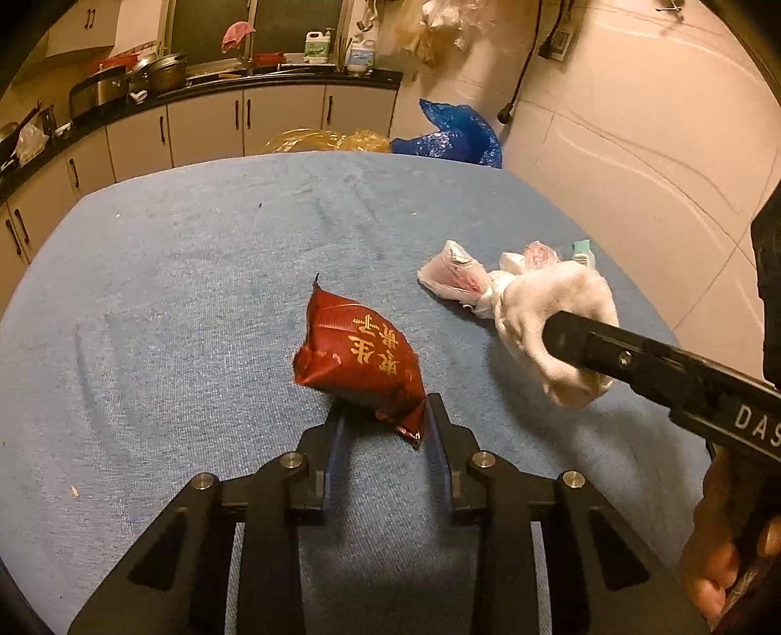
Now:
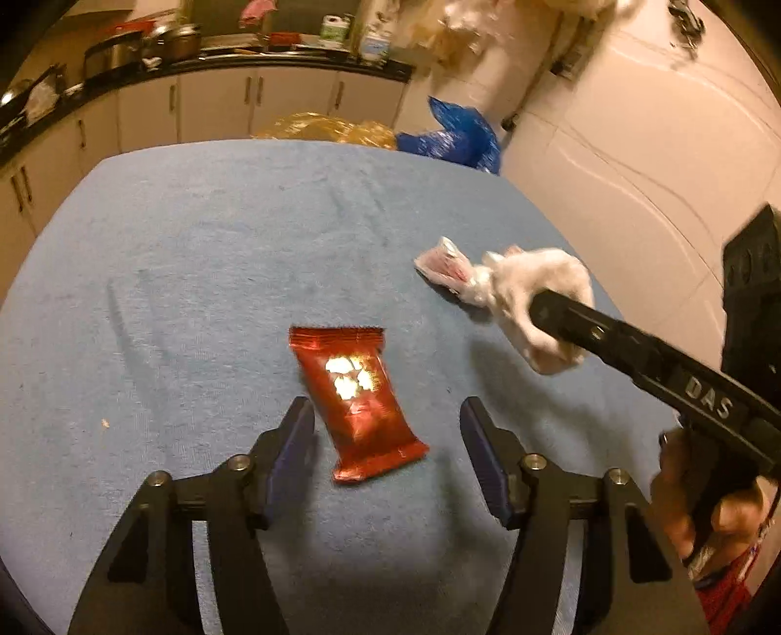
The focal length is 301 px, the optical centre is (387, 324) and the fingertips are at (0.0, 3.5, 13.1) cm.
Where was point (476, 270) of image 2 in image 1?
[492, 277]
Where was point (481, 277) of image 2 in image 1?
[498, 285]
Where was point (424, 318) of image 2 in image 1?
[432, 344]
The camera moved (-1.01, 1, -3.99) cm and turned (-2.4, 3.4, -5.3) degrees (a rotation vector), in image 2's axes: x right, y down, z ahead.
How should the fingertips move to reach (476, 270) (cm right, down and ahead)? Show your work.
Same point in image 1: (492, 277)
Lens distortion: small
With the camera's turn undone = (492, 277) rotated by (2.4, -3.4, 5.3) degrees = (477, 274)
Shift in y = 274 - 270 = 4 px, too small to triangulate
Depth ≈ 20.4 cm
Right of the camera ≈ 6.3 cm
Down from the camera ≈ -3.8 cm
Offset = (right, down, depth) - fingertips = (6.3, -3.8, 20.4) - (0.0, 3.5, 13.1) = (6.3, -7.3, 7.3) cm
Between the fingers? no
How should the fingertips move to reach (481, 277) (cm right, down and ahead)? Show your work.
Same point in image 1: (498, 285)
Lens distortion: small
With the camera's turn undone = (498, 285) rotated by (2.4, -3.4, 5.3) degrees = (482, 283)
Shift in y = 283 - 277 = 6 px, too small to triangulate
Depth ≈ 20.0 cm
Right of the camera ≈ 6.5 cm
Down from the camera ≈ -3.3 cm
Offset = (right, down, depth) - fingertips = (6.5, -3.3, 20.0) - (0.0, 3.5, 13.1) = (6.5, -6.8, 6.9) cm
Between the fingers? no
